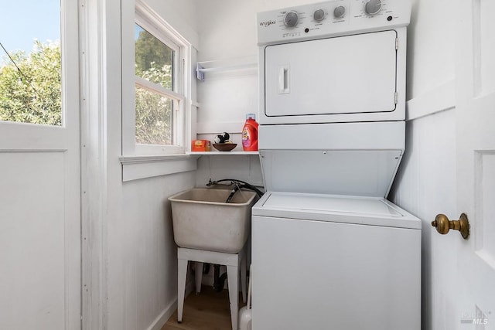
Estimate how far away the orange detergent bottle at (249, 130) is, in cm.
186.4
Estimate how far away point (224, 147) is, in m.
1.943
